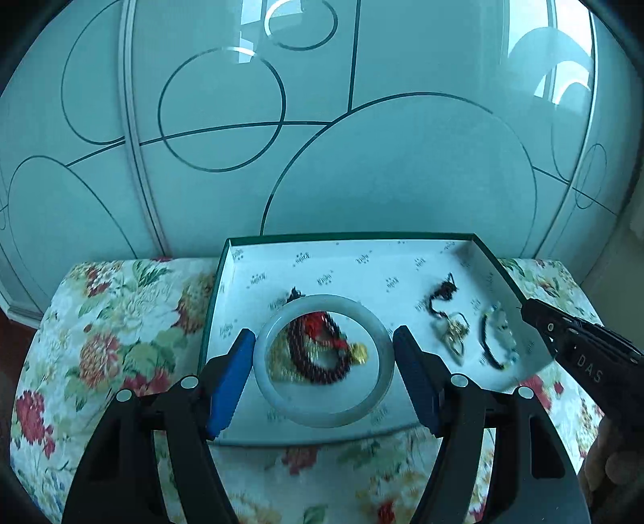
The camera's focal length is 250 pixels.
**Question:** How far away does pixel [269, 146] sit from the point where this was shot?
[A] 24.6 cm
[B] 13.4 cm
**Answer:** [A] 24.6 cm

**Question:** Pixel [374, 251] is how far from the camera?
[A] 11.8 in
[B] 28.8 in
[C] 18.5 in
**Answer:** [A] 11.8 in

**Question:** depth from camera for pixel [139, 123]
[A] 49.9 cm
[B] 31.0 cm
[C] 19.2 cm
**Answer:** [C] 19.2 cm

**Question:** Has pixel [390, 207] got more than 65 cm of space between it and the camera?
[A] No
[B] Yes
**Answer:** [A] No

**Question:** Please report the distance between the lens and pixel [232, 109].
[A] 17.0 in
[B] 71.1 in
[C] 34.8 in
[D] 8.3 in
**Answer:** [D] 8.3 in

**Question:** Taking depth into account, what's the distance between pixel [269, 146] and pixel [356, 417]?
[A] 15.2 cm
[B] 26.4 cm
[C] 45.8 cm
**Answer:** [B] 26.4 cm

